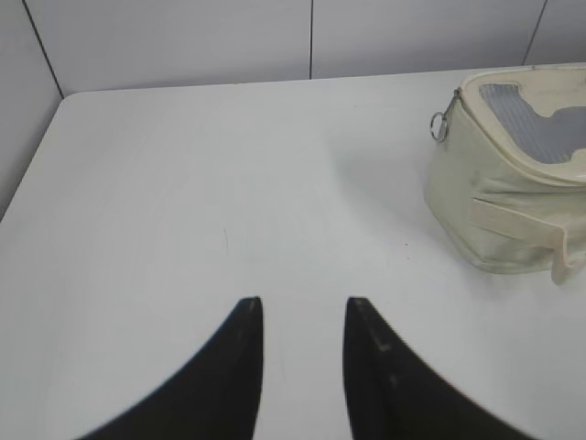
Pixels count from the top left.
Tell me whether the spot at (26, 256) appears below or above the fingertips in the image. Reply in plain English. In the image, the spot at (26, 256) is above the fingertips.
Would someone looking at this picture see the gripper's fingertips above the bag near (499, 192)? No.
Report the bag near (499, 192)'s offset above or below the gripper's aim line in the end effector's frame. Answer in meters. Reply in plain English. The up/down move of the end effector in its own frame that lines it up with the bag near (499, 192) is 0.056 meters down.
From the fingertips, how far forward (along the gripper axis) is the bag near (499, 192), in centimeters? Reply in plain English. Moving straight along its axis, the tool tip reaches the level of the bag near (499, 192) after 26.5 centimeters.
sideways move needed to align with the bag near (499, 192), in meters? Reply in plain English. The left/right gap between the gripper fingers and the bag near (499, 192) measures 0.172 meters to the right.
